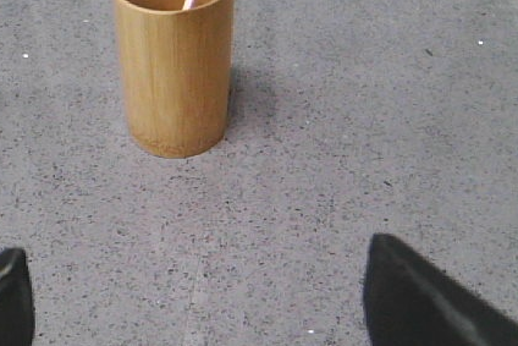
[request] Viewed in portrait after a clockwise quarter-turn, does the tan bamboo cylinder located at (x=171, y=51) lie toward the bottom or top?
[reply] Top.
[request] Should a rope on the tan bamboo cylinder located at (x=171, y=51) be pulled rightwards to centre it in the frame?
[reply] Yes.
